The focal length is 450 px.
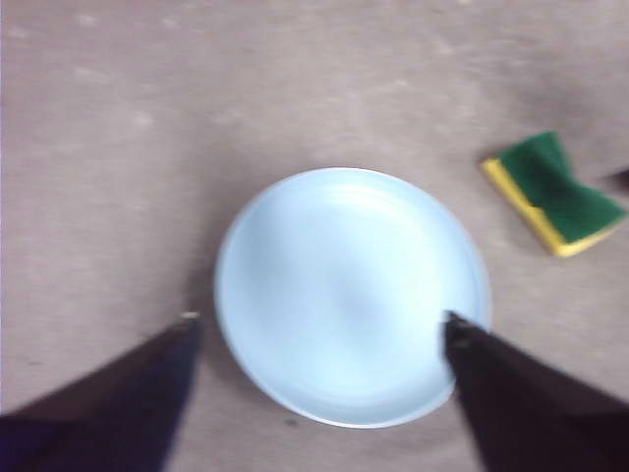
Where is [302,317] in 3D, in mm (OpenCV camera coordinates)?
(-15, 62, 343)

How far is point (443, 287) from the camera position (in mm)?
362

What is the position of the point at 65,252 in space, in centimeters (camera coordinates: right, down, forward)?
(-20.2, 1.2, 35.3)

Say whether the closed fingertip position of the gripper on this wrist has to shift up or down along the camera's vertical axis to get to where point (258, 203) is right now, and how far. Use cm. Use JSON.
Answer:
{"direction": "up", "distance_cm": 5.4}

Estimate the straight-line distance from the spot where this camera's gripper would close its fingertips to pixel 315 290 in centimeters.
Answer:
22.2

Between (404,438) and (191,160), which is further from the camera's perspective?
(191,160)

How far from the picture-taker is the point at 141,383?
9.4 cm

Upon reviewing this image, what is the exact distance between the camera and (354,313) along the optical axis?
0.35 meters

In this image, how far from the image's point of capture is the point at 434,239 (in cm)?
37.7

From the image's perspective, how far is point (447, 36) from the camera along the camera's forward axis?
0.50 m

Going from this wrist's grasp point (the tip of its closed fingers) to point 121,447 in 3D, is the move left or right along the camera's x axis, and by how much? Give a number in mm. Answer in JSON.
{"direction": "left", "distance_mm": 39}

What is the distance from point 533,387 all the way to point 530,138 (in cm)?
37.5

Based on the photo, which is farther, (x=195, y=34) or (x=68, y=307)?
(x=195, y=34)

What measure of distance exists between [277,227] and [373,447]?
0.18 metres

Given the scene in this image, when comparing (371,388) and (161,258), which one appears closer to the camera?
(371,388)

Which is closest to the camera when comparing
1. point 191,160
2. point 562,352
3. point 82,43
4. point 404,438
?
point 404,438

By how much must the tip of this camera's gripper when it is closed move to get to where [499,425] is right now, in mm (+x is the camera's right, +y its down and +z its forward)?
(39, 15, -34)

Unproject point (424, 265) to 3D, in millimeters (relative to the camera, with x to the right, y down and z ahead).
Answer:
(85, 24, 371)

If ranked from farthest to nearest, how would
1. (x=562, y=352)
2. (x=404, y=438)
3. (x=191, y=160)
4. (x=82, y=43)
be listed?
(x=82, y=43) → (x=191, y=160) → (x=562, y=352) → (x=404, y=438)

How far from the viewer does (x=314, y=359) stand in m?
0.33

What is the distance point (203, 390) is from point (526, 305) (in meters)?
0.26

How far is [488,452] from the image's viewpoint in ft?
0.34

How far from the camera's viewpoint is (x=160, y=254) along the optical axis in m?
0.36

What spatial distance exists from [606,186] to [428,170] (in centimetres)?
17.3

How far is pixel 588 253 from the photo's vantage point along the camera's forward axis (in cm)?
39.6

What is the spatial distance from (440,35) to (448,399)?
0.39 metres

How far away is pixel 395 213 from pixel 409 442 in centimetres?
18.0
